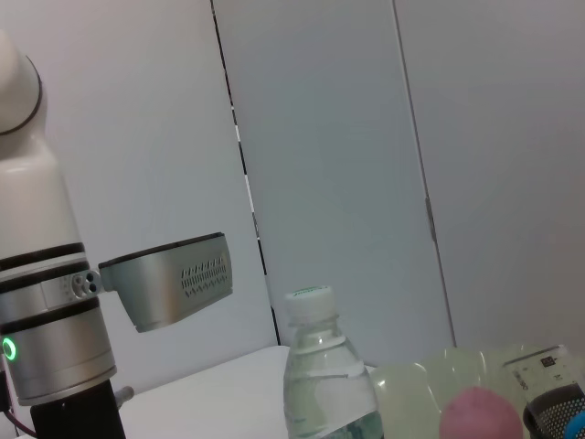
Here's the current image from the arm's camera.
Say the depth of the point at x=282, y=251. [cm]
Maybe 87.6 centimeters.
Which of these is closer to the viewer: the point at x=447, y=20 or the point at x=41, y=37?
The point at x=447, y=20 is nearer.
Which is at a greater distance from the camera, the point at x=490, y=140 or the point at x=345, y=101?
The point at x=345, y=101 is further away.
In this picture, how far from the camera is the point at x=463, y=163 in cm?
It's about 54.4 centimeters away.
